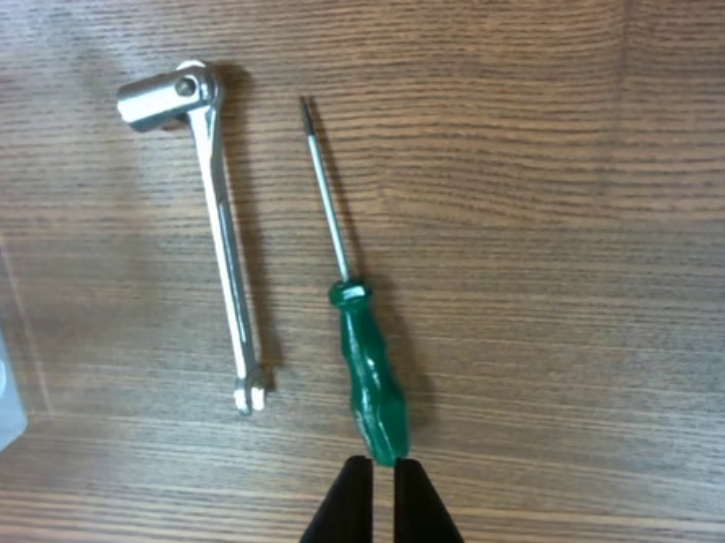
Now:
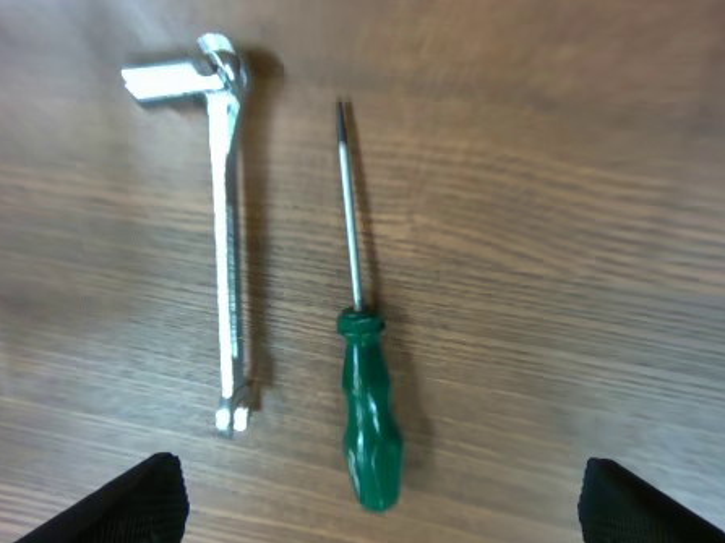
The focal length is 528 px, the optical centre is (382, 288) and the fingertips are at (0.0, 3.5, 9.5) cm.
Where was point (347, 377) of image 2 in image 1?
[345, 344]
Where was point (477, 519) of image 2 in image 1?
[485, 465]
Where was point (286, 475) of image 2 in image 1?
[308, 449]
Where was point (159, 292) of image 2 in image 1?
[172, 294]
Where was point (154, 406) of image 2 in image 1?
[182, 400]
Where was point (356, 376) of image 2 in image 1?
[352, 341]
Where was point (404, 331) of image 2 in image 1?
[392, 297]
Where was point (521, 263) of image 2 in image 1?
[485, 218]
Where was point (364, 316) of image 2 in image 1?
[351, 286]
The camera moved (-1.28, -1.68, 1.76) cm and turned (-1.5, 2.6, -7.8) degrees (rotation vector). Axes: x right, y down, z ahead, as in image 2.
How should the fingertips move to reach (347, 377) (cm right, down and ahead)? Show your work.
Same point in image 1: (345, 344)
Lens distortion: small
Without the rotation = (345, 344) rotated by (1.5, -2.6, 7.8) degrees = (315, 323)
Parallax in y = 323 - 377 = -54 px
Pixels from centre = 323 - 288 = 35 px
Depth = (focal length * move down - pixels from centre * move ahead) / parallax = (528 * (-1.68) - 35 * 1.76) / (-54) = (-887.04 - 61.6) / (-54) = -948.64 / (-54) = 17.6 cm
Right of the camera = (x - centre x) * depth / focal length = (347 - 382) * 17.6 / 528 = -1.2 cm
Down from the camera = (y - centre y) * depth / focal length = (377 - 288) * 17.6 / 528 = 3.0 cm
From the fingertips = (right, down, depth) - fingertips = (-1.2, 3.0, 17.6) - (0.0, 3.5, 9.5) = (-1.2, -0.5, 8.1) cm
Between the fingers? no
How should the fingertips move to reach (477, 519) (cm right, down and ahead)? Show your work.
Same point in image 1: (485, 465)
Lens distortion: small
Without the rotation = (485, 465) rotated by (1.5, -2.6, 7.8) degrees = (436, 459)
Parallax in y = 459 - 519 = -60 px
Pixels from centre = 459 - 288 = 171 px
Depth = (focal length * move down - pixels from centre * move ahead) / parallax = (528 * (-1.68) - 171 * 1.76) / (-60) = (-887.04 - 300.96) / (-60) = -1188 / (-60) = 19.8 cm
Right of the camera = (x - centre x) * depth / focal length = (477 - 382) * 19.8 / 528 = 3.6 cm
Down from the camera = (y - centre y) * depth / focal length = (519 - 288) * 19.8 / 528 = 8.7 cm
From the fingertips = (right, down, depth) - fingertips = (3.6, 8.7, 19.8) - (0.0, 3.5, 9.5) = (3.6, 5.2, 10.3) cm
Between the fingers? no
